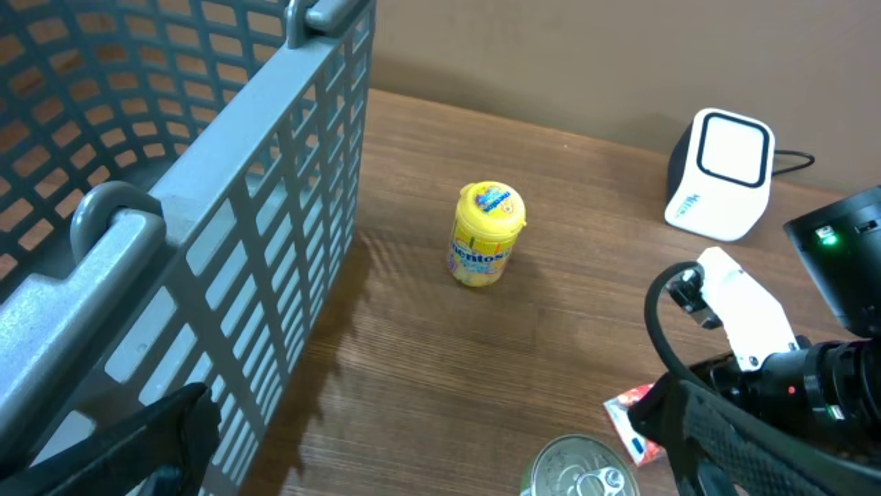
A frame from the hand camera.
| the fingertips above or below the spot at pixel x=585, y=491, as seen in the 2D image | above |
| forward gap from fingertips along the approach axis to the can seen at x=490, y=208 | 0.267 m |
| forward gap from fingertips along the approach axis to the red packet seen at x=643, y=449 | 0.167 m |
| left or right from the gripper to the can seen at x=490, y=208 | right |
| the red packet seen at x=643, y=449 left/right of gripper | right |
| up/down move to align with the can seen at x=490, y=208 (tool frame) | 0.057 m down |
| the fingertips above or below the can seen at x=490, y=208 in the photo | below |
